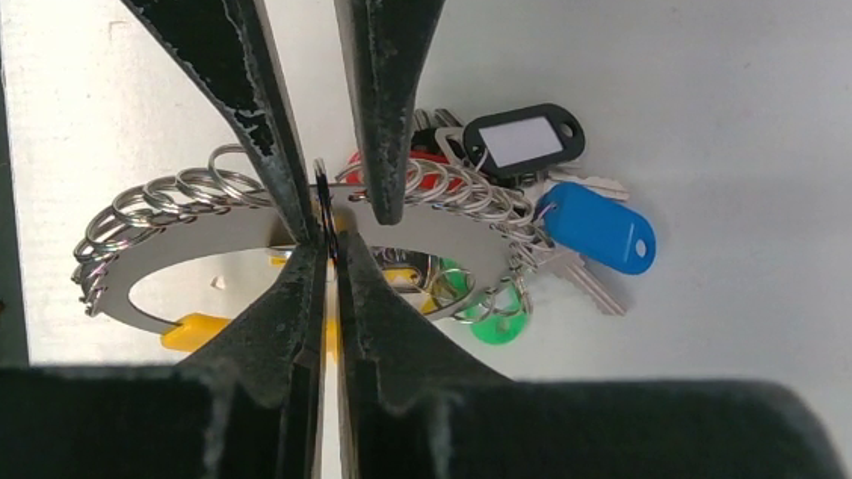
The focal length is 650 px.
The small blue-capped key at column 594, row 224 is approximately 2.0 cm in width.
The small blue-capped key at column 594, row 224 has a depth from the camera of 21.3 cm.
